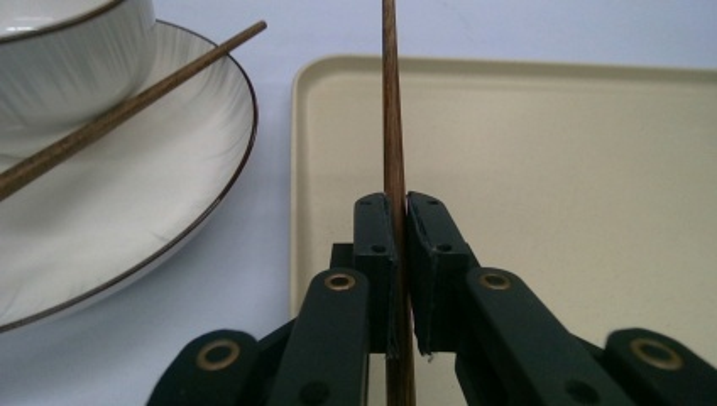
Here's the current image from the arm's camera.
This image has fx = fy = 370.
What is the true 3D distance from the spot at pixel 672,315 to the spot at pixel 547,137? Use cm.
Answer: 11.0 cm
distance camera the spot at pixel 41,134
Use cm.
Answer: 13.2 cm
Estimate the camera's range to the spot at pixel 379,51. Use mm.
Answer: 262 mm
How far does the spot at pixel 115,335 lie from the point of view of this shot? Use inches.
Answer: 5.0 in
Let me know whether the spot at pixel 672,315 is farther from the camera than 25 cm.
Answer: no
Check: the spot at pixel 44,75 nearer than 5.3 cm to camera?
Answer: no
